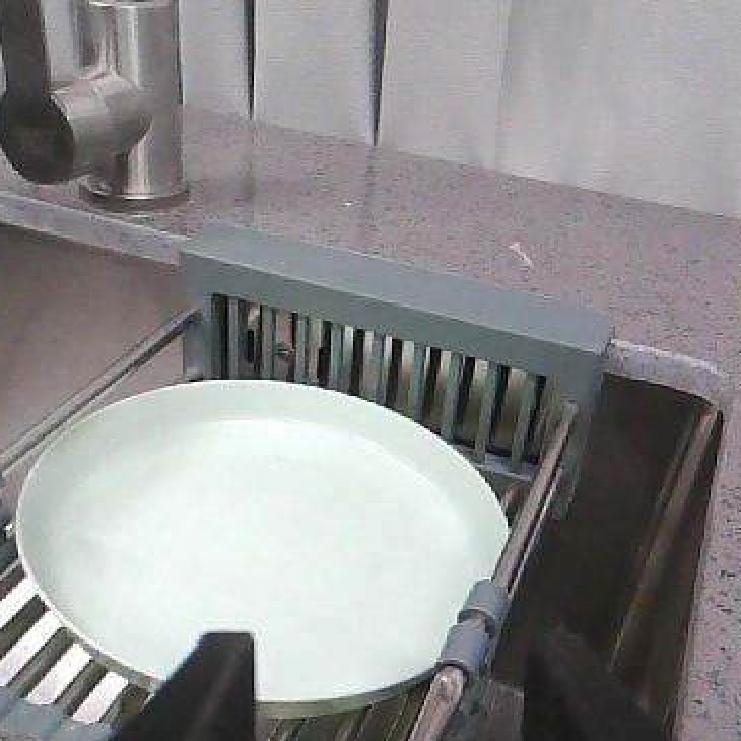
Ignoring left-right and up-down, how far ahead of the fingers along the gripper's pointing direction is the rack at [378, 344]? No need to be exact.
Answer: About 332 mm.
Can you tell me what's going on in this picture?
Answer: A pale green plate-like dish rests in a grey and metal drying rack set over a sink, with a faucet and a speckled countertop behind it and dark gripper fingers at the bottom edge.
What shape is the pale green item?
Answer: Round, with a raised rim
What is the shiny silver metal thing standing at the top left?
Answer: It is a kitchen faucet.
